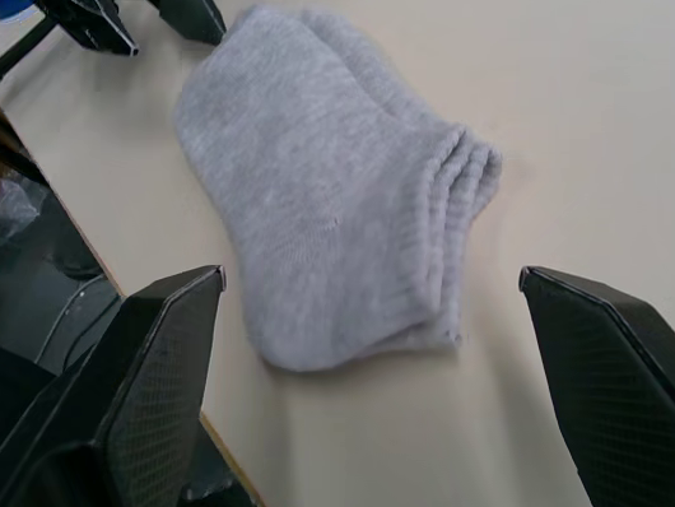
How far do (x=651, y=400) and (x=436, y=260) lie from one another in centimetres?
7.7

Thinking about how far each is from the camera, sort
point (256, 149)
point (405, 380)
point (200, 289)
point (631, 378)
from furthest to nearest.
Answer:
point (256, 149), point (405, 380), point (200, 289), point (631, 378)

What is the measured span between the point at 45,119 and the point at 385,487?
319 millimetres

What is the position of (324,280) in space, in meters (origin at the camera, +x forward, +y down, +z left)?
(0.155, 0.008, 0.004)

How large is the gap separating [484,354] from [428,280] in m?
0.027

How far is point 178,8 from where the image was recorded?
0.269 meters

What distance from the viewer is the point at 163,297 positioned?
0.255 feet

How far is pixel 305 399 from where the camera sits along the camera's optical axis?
15.5 cm

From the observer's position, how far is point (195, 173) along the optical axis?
22.9 centimetres

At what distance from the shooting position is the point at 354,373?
0.500 feet

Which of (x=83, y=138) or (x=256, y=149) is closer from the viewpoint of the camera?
(x=256, y=149)

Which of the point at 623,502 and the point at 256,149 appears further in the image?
the point at 256,149

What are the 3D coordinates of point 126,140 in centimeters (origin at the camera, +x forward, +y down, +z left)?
(27.1, -6.2, 11.5)

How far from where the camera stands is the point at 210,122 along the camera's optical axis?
223 millimetres

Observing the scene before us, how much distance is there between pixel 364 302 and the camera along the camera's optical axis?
5.56 inches

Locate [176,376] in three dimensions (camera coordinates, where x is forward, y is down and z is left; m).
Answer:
(0.076, 0.018, 0.024)

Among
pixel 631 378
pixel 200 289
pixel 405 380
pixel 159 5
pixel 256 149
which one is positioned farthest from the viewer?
pixel 159 5

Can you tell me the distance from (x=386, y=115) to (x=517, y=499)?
130 millimetres

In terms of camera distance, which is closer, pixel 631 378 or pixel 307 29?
pixel 631 378

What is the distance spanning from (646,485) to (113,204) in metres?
0.242

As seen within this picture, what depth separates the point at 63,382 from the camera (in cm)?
6.2

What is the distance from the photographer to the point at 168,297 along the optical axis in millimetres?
77

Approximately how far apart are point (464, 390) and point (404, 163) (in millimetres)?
71
